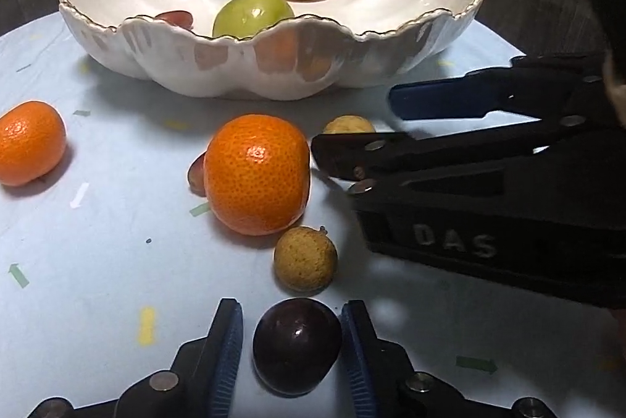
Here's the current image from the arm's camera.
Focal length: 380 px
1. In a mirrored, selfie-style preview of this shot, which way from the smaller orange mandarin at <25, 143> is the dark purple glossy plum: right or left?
left
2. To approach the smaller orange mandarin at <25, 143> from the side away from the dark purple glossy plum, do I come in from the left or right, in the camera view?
left
